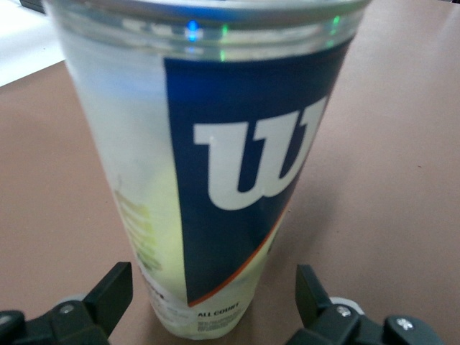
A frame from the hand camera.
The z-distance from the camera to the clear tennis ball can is 7 cm.
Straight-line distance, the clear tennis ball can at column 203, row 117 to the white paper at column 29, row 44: 61 cm.
